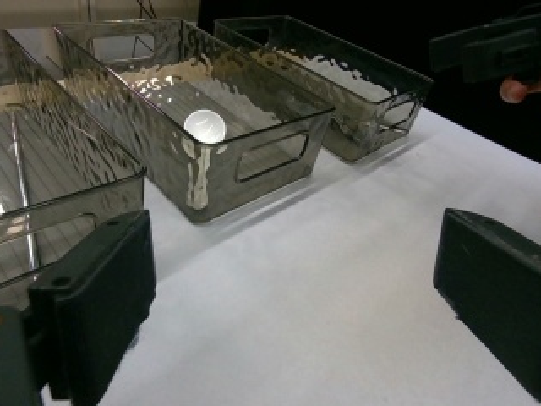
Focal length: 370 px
For this image, determine the depth of pixel [499, 219]. Tell me briefly.
=> Pixel [499, 219] is at a depth of 39.4cm.
How far do you reckon pixel [261, 290] is from pixel [249, 318]? Tell me briefly.
=> The direct distance between pixel [261, 290] and pixel [249, 318] works out to 2.5cm.
In the actual world, pixel [531, 237] is how far from pixel [499, 219]? Tell me briefly.
=> Pixel [499, 219] lies at a distance from pixel [531, 237] of about 3.4cm.
Checking: how far is pixel [372, 376] from my camera right now? Tell me briefly.
=> The camera sees pixel [372, 376] at a depth of 22.8cm.
Pixel [224, 102] and pixel [531, 237]: which one is nearer to the camera? Tell me briefly.
=> Of pixel [224, 102] and pixel [531, 237], the lower depth value goes to pixel [531, 237].
